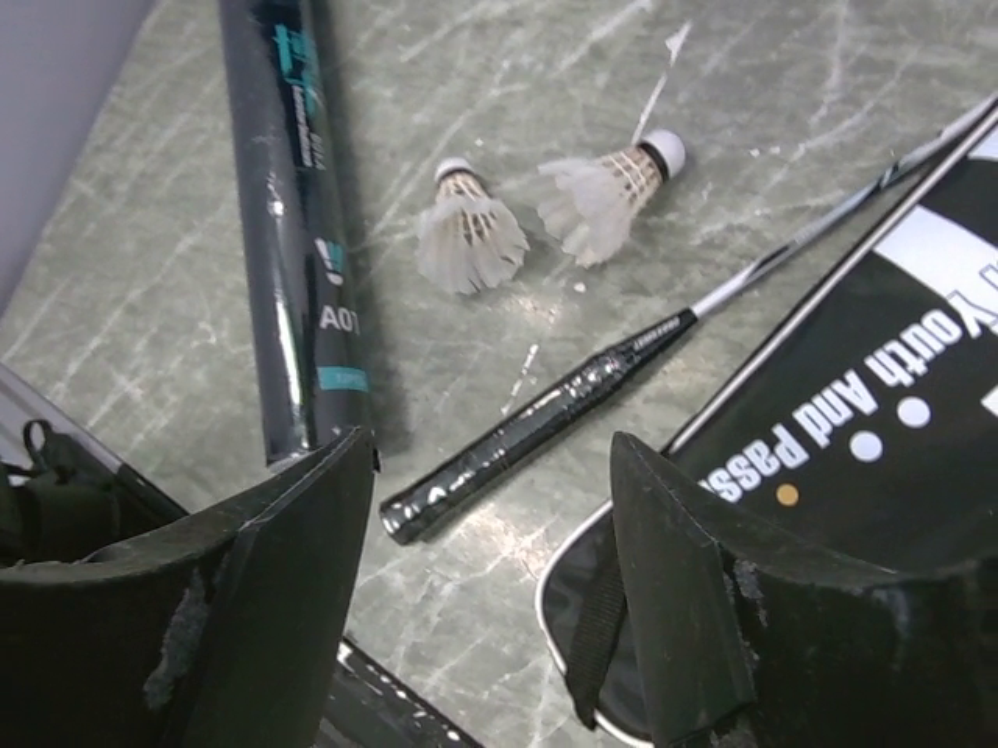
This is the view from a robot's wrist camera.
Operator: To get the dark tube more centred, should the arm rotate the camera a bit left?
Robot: Yes.
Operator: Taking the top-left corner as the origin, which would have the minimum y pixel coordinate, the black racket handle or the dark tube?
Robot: The dark tube.
